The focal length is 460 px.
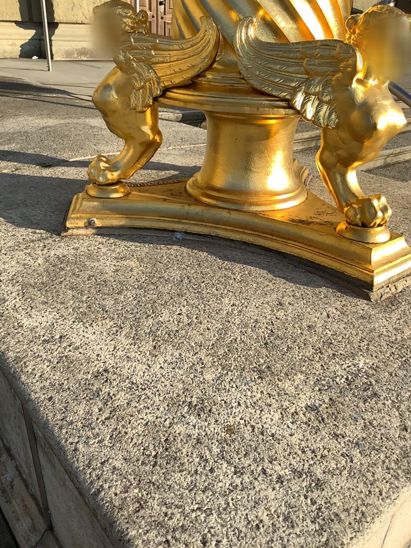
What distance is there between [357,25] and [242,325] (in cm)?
57

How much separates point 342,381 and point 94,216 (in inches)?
27.9

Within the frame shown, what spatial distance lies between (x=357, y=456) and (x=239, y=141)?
745 millimetres

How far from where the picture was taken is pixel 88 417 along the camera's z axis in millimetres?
593

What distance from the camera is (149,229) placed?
3.64 ft

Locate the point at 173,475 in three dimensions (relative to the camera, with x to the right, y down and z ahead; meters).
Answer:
(-0.04, 0.24, 0.52)

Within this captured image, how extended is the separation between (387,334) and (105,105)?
0.77 meters

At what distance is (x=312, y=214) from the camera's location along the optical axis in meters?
1.05

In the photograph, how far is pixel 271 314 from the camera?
0.81 meters

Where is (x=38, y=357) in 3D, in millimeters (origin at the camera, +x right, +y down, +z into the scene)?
(-254, 137, 697)

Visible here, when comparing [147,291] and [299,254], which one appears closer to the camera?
[147,291]

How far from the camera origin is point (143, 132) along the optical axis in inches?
42.4

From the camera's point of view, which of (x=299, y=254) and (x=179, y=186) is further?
(x=179, y=186)

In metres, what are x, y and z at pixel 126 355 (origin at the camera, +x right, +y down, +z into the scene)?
(-0.12, 0.13, 0.70)

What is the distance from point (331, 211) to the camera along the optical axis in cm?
106

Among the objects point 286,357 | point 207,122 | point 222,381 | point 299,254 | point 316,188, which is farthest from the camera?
point 316,188

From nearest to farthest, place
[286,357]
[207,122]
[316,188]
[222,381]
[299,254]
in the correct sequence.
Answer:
[222,381] → [286,357] → [299,254] → [207,122] → [316,188]

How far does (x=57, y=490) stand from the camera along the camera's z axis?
121cm

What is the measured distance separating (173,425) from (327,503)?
0.20 m

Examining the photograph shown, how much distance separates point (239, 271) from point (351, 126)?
1.16 ft

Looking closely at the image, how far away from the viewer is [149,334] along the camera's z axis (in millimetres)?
751

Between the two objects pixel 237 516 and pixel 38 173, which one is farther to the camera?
pixel 38 173

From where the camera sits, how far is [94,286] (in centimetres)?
88
